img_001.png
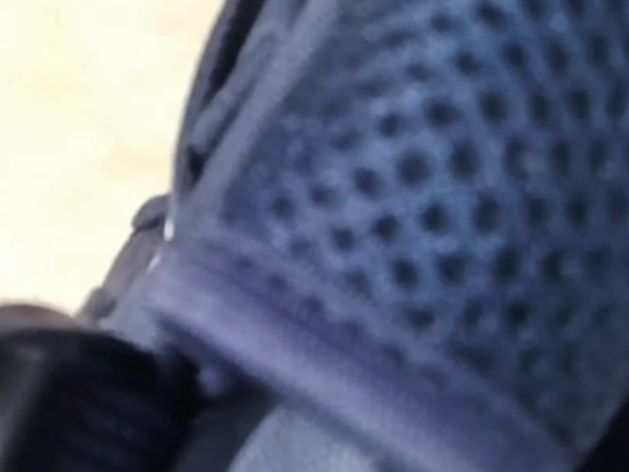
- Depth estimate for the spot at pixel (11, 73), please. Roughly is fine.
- 52 cm
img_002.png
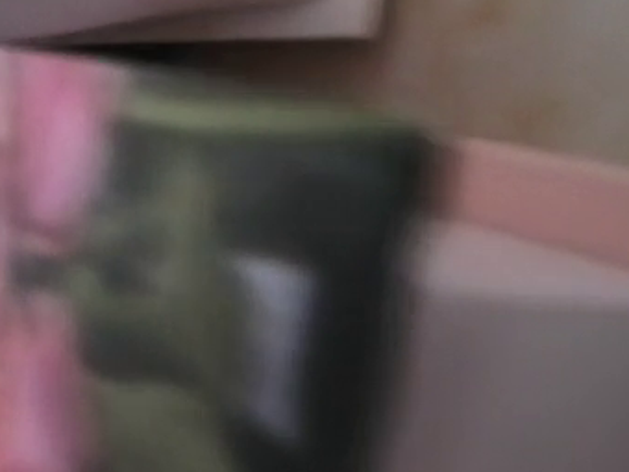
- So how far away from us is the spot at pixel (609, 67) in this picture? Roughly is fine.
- 13 cm
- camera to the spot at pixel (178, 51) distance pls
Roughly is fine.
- 22 cm
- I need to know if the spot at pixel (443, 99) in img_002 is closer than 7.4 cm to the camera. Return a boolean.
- false
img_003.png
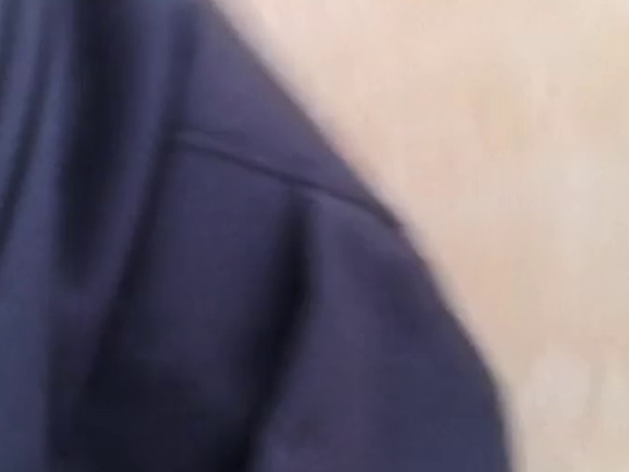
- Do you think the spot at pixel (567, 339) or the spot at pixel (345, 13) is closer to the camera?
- the spot at pixel (567, 339)
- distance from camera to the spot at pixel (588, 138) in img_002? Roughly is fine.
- 13 cm
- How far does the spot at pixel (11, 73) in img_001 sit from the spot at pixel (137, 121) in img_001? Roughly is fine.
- 8 cm
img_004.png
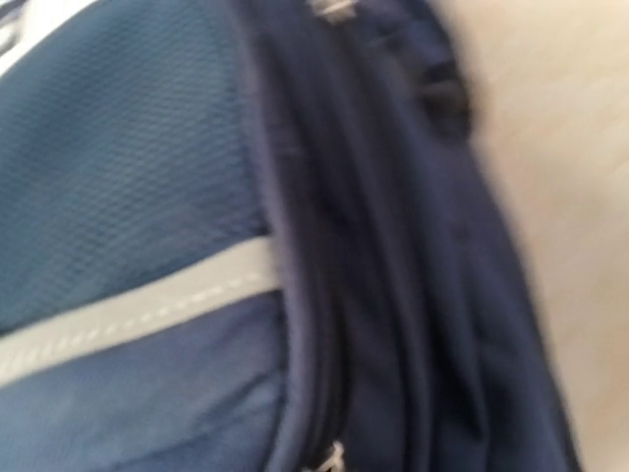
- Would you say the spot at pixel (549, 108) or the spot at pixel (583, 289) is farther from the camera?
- the spot at pixel (549, 108)
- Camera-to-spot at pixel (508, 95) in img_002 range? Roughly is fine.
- 14 cm
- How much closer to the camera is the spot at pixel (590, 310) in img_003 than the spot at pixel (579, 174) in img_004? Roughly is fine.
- 4 cm
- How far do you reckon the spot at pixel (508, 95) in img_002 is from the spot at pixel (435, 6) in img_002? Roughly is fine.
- 2 cm
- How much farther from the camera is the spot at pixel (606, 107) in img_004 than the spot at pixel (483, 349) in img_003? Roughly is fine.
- 4 cm
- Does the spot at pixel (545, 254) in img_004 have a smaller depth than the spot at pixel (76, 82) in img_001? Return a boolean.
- true
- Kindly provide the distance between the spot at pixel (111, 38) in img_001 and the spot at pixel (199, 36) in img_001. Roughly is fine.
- 5 cm
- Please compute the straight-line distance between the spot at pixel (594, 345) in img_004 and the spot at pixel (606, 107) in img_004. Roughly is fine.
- 13 cm
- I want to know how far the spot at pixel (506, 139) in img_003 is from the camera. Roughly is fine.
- 22 cm
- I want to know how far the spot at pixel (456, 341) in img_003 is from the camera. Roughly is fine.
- 21 cm
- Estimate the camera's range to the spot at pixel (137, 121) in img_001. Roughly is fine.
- 52 cm
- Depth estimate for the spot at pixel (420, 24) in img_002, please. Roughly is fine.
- 16 cm
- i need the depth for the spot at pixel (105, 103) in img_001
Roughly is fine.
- 52 cm
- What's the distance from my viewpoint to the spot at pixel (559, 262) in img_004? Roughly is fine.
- 22 cm
